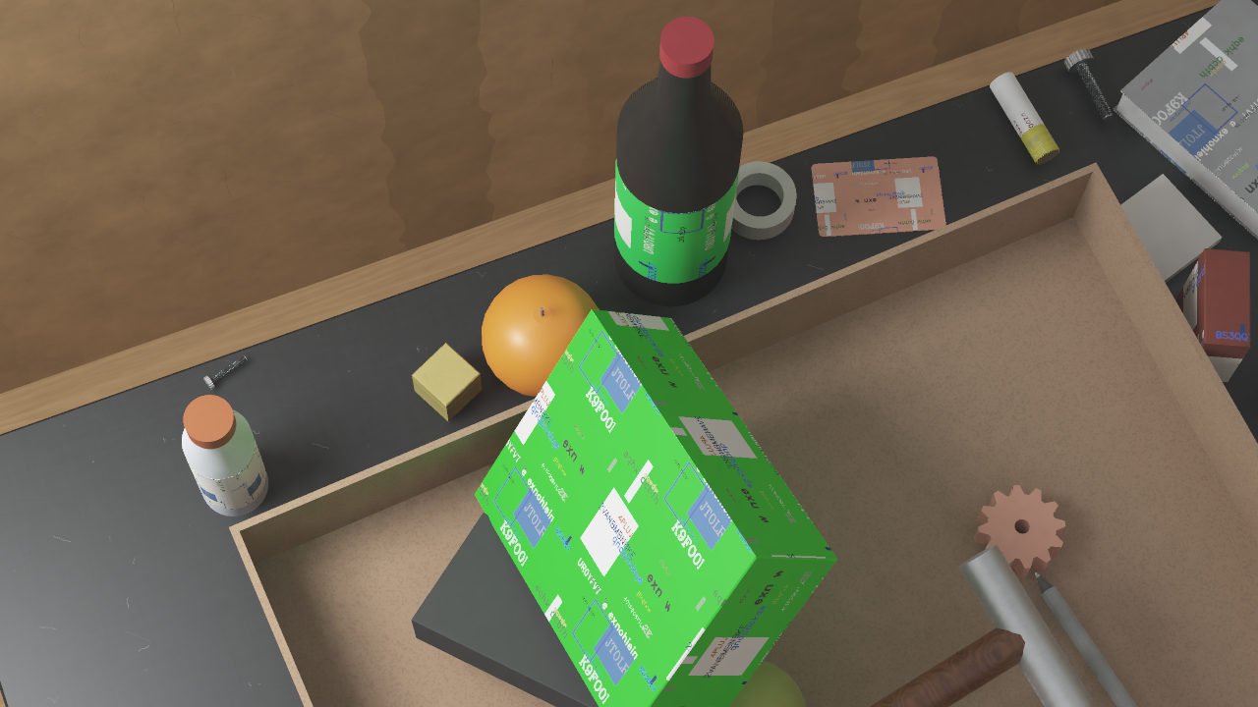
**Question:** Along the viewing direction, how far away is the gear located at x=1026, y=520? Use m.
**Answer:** 1.63

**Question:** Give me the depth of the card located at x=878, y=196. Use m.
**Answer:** 1.74

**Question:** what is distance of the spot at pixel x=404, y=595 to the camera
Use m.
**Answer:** 1.63

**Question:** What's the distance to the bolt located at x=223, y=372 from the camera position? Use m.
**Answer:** 1.68

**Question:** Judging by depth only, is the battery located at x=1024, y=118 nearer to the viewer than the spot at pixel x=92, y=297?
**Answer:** Yes.

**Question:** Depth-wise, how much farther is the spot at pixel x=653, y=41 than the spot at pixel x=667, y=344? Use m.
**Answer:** 0.64

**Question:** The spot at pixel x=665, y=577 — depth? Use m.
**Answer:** 1.47

